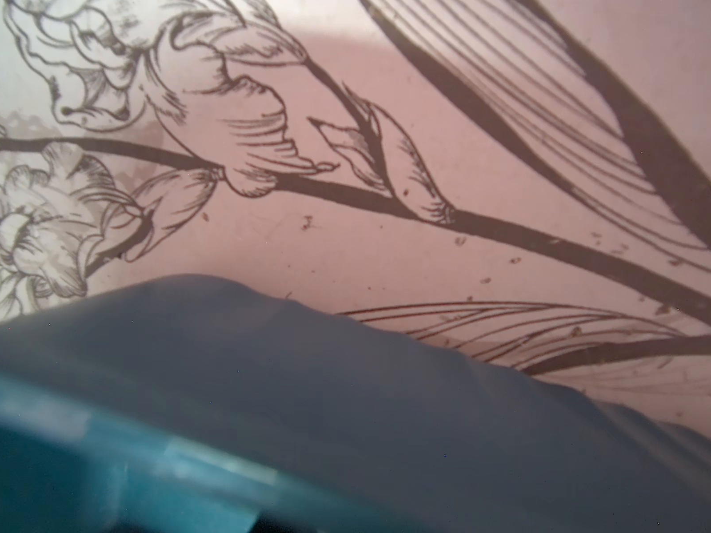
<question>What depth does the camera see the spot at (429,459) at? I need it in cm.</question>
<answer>7 cm</answer>
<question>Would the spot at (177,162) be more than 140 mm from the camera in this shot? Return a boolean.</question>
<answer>False</answer>
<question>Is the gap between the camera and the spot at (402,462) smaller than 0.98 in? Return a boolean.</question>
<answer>False</answer>
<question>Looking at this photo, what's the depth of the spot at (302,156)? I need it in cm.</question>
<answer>8 cm</answer>
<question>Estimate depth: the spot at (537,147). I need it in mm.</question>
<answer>80 mm</answer>
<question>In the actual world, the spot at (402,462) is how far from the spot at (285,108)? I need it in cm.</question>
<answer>9 cm</answer>
